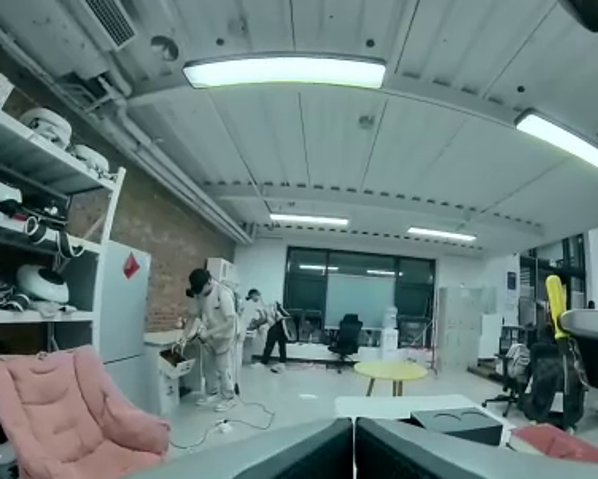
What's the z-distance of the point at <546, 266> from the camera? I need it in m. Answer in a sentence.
That's 3.93 m.
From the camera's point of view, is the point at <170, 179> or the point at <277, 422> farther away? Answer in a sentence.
The point at <170, 179> is more distant.
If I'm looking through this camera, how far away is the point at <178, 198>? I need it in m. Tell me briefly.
Depth: 3.51 m.
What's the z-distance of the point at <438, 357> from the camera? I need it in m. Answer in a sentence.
It's roughly 4.06 m from the lens.
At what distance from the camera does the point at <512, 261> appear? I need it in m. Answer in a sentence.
The camera is 4.37 m from the point at <512, 261>.
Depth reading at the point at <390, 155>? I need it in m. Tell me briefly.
About 2.64 m.
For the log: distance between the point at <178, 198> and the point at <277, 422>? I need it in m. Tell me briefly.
Somewhere around 3.21 m.
